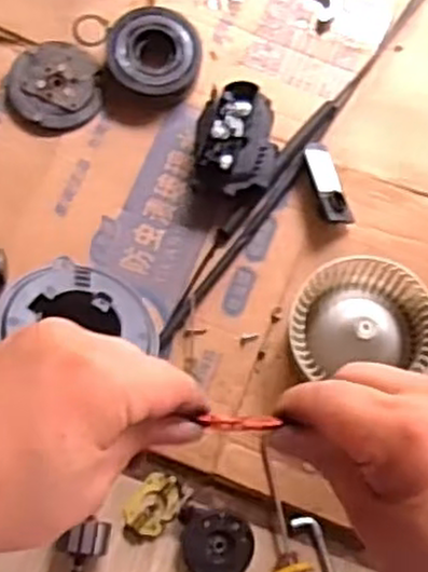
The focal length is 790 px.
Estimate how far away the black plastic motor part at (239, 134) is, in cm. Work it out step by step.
Endpoints: (234, 81), (234, 200)
Real size ~ 12.5 cm
Size in pixels = 200 - 81 = 119 px
Distance from the camera = focal length * real size / size in pixels = 790 * 12.5 / 119 = 83.0 cm
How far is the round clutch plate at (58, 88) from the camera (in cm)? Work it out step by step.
Endpoints: (3, 90), (101, 90)
Real size ~ 10.7 cm
Size in pixels = 101 - 3 = 98 px
Distance from the camera = focal length * real size / size in pixels = 790 * 10.7 / 98 = 86.3 cm
